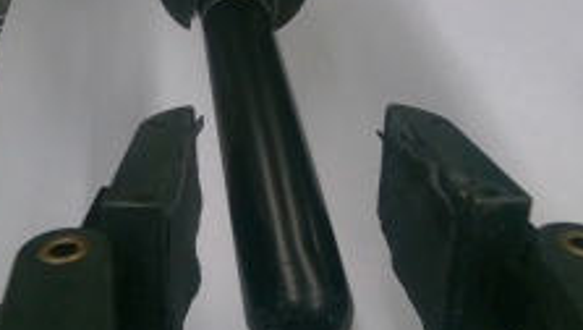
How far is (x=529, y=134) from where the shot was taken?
22.5 cm

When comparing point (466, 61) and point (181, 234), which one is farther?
point (466, 61)

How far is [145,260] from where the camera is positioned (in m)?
0.072

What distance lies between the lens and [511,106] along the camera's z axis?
0.771 feet

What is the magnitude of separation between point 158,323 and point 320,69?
0.174 m

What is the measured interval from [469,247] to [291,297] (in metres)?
0.024

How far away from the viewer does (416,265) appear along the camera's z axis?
0.086m

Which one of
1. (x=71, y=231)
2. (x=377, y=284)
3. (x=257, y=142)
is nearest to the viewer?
(x=71, y=231)

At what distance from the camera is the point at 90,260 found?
0.066 m

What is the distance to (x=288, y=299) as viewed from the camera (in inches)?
3.10

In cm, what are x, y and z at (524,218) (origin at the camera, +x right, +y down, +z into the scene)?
(2.8, 0.6, 7.3)

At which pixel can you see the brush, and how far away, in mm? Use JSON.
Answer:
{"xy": [265, 145], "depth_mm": 96}

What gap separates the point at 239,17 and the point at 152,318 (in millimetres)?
70

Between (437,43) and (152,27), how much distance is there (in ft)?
0.416

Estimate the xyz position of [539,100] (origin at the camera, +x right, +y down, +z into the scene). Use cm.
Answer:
(10.1, -2.7, 24.0)

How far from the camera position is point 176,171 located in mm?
79

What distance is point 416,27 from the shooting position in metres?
0.263
